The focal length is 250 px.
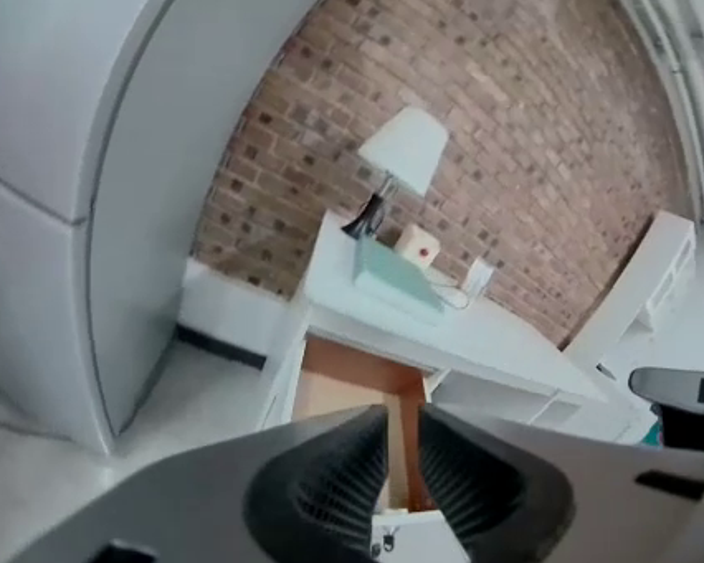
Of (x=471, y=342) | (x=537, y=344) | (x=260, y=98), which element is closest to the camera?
(x=471, y=342)

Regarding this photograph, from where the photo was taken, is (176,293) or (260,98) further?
(176,293)

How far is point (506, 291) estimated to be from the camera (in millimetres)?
1019

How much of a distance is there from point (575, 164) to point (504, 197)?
415 mm

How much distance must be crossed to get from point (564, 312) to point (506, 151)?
41.28 inches

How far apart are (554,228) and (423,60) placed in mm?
890

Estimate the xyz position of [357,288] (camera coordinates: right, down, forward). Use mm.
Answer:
(8, 10, 373)

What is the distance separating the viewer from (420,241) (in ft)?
2.44

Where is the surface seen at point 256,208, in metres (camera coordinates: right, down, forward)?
(-0.314, -0.236, 0.794)

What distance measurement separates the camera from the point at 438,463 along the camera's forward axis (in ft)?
0.27

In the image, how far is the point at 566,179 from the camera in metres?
0.78

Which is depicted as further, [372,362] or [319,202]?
[319,202]

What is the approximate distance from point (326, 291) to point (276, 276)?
63.8cm

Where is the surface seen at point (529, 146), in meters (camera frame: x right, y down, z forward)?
(0.656, -0.532, 0.728)

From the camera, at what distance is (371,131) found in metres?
0.71

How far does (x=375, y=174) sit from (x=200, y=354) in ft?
3.13

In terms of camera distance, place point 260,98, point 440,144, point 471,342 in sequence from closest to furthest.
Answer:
point 471,342 < point 440,144 < point 260,98

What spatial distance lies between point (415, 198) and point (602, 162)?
970mm

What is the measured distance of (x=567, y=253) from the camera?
3.129 feet

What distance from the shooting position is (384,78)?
63.4 cm

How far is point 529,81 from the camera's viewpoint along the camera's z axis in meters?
0.61

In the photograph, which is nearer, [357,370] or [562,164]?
[357,370]

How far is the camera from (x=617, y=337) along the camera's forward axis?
35.54 inches
